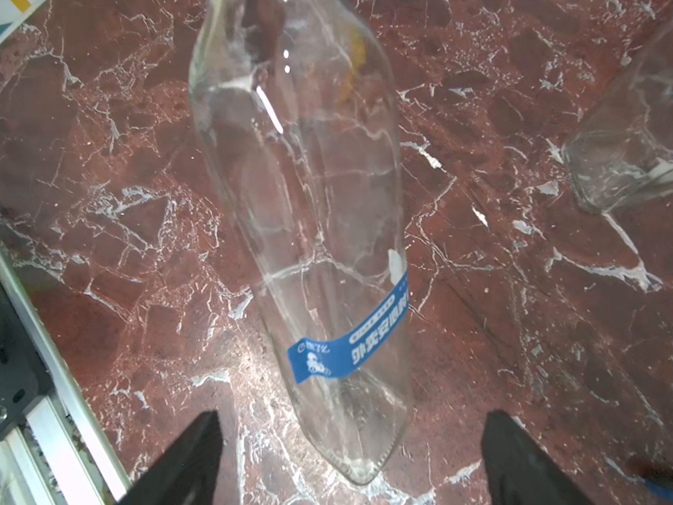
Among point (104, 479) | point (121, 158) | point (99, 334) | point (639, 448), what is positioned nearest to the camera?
point (639, 448)

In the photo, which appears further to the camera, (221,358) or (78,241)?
(78,241)

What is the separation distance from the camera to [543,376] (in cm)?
22.1

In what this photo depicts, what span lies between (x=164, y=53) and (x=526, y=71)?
317 mm

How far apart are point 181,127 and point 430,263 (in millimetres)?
237

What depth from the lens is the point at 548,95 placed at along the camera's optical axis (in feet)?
0.813

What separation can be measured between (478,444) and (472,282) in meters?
0.093

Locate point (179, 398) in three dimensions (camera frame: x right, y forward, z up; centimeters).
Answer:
(-11.3, 26.8, -9.7)

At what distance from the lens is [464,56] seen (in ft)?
0.873

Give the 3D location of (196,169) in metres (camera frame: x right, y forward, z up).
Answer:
(-0.117, 0.299, 0.066)

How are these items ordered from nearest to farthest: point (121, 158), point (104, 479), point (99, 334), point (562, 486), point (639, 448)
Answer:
1. point (562, 486)
2. point (639, 448)
3. point (104, 479)
4. point (99, 334)
5. point (121, 158)

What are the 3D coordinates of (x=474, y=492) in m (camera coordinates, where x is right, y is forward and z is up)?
(0.084, 0.219, -0.134)

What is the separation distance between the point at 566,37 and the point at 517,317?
0.200 meters

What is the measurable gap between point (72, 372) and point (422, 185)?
11.89 inches

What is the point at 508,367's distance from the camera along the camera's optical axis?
8.89 inches

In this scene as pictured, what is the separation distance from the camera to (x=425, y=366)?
0.236 m

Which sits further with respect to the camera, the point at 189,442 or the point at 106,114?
the point at 106,114

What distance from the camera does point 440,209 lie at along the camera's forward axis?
0.251 metres

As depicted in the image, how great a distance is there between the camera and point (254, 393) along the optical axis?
257 mm

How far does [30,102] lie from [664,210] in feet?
1.781

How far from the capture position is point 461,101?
0.855 ft

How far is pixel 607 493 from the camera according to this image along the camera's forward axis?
0.672ft

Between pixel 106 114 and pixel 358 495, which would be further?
pixel 106 114
